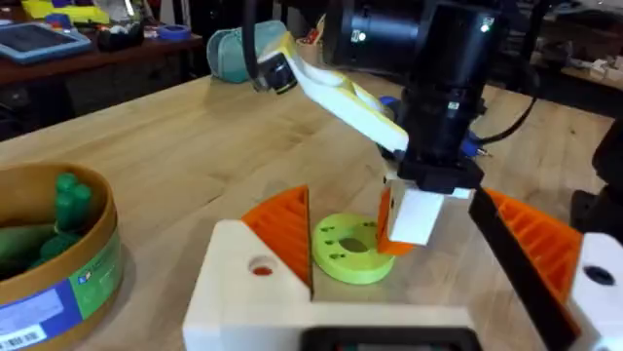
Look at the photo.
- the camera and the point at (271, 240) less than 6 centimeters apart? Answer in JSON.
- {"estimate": false}
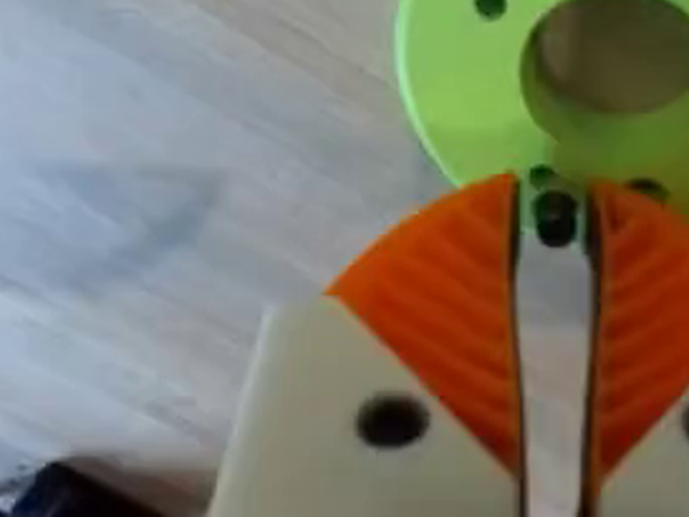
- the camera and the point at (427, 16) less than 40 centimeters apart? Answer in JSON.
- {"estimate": true}
